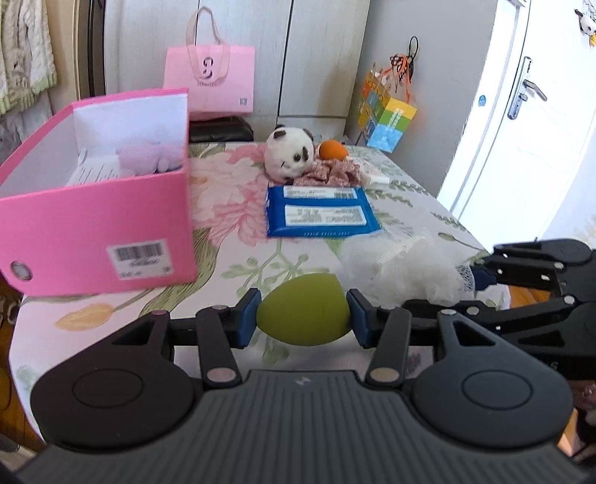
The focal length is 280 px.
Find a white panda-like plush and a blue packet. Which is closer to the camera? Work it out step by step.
White panda-like plush: pixel (290, 148), depth ≈ 35.1 cm
Blue packet: pixel (297, 210), depth ≈ 31.2 cm
Comparison: 31.2 < 35.1
Closer to the camera: blue packet
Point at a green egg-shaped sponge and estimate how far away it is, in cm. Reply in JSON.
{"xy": [307, 311], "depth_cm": 13.3}
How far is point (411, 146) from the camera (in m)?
0.86
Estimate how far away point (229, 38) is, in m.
0.82
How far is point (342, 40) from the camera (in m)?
0.97
